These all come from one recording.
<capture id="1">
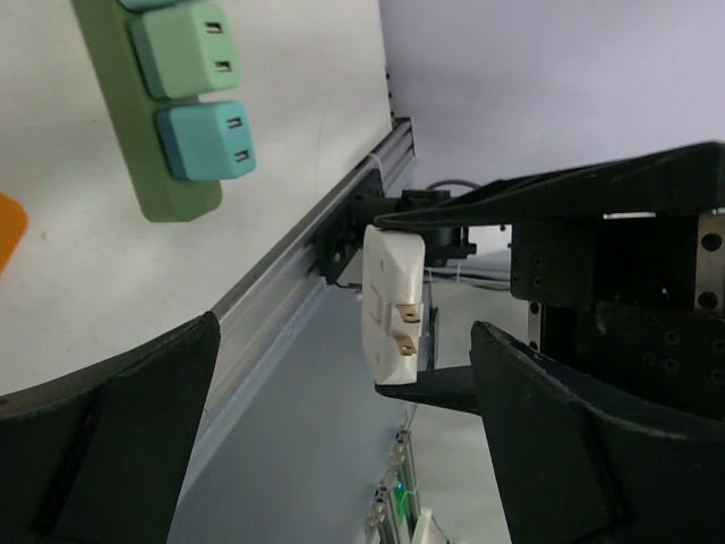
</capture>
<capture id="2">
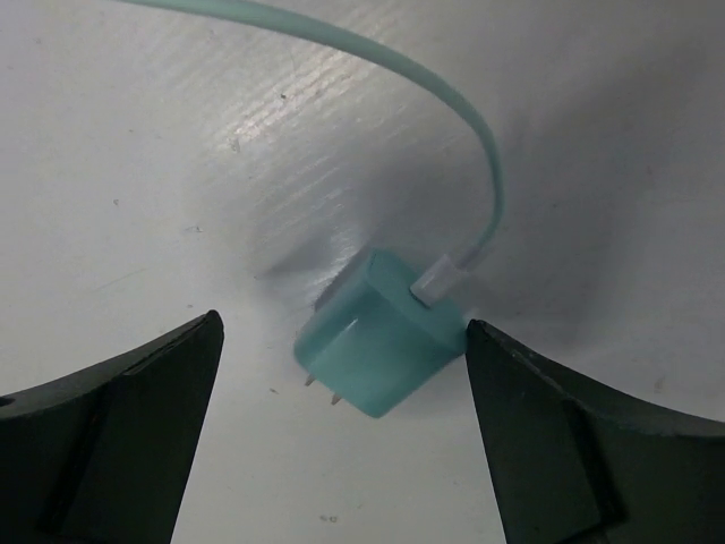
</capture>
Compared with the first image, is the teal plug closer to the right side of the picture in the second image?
Yes
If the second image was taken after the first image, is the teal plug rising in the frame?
No
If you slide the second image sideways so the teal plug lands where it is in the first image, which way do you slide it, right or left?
Left
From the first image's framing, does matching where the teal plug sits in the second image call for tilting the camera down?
No
